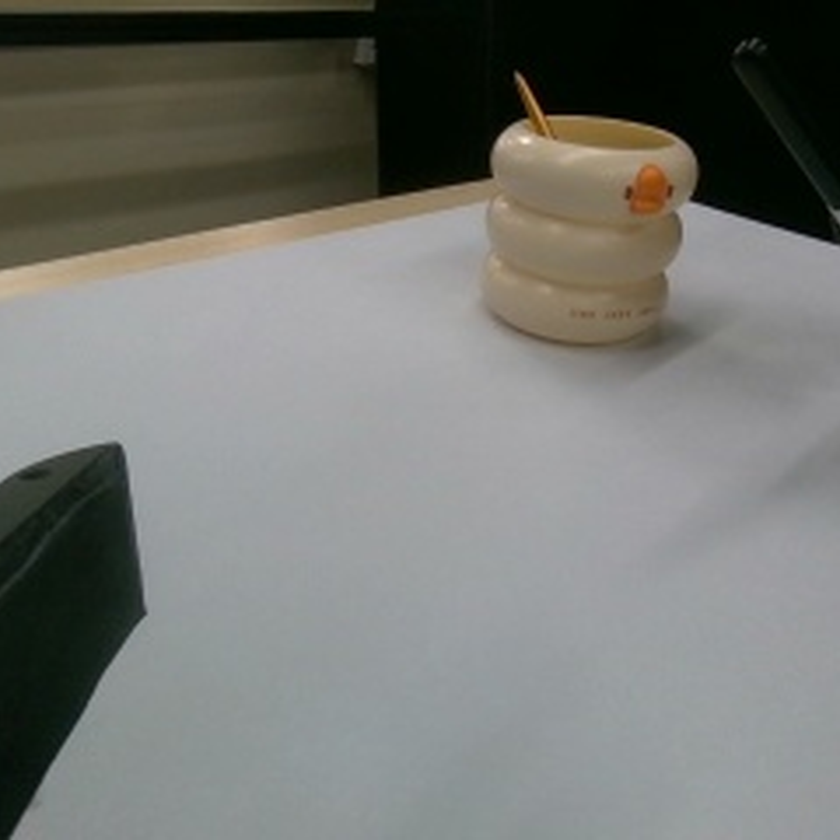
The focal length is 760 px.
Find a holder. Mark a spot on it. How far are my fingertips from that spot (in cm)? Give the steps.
Where the fingertips would meet: at (489, 465), depth ≈ 11.2 cm
Holder: at (589, 225), depth ≈ 35.9 cm
Forward = object depth - fingertip depth = 35.9 - 11.2 = 24.7 cm
Right of the fingertips ≈ 7.1 cm
Down from the fingertips ≈ -9.9 cm
Straight-line distance = sqrt(forward^2 + right^2 + down^2) = sqrt(24.7^2 + 7.1^2 + (-9.9)^2) = 27.5 cm
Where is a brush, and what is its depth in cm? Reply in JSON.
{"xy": [834, 173], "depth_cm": 25.9}
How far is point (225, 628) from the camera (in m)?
0.220
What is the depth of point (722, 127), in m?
1.068
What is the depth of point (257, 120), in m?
1.642
